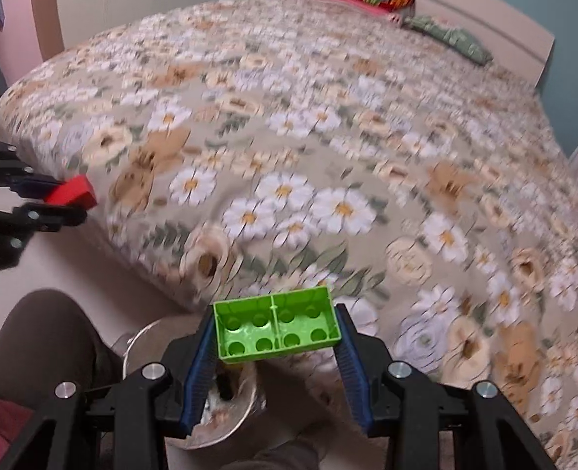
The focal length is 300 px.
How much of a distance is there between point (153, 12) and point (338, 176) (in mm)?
2333

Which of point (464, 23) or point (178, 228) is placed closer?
point (178, 228)

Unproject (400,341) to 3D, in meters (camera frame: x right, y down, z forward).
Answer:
(0.123, 0.115, 0.300)

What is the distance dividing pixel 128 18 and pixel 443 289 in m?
2.427

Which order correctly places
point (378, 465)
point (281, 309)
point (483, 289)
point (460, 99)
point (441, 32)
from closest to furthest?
point (281, 309)
point (483, 289)
point (378, 465)
point (460, 99)
point (441, 32)

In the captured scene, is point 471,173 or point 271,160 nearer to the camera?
point 271,160

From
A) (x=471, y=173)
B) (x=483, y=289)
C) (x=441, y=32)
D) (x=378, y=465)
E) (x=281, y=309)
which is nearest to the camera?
(x=281, y=309)

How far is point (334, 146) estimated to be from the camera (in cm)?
48.1

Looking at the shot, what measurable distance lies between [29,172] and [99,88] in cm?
52.0

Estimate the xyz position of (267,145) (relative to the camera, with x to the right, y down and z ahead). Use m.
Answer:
(-0.032, -0.137, 0.448)

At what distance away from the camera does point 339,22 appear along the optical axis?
3.813 feet

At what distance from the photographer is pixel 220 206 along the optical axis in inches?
14.59

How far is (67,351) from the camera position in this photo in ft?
1.078

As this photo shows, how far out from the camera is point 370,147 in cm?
49.6

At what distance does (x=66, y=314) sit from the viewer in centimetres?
36.0

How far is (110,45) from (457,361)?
1.166 meters

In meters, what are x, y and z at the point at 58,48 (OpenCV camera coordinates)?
(-1.525, -1.272, 1.291)

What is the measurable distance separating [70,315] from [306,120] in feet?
1.696

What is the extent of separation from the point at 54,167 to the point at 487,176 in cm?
83.5

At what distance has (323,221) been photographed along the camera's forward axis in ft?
1.204

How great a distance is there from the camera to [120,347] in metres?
0.674

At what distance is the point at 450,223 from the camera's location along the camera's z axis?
40.4cm
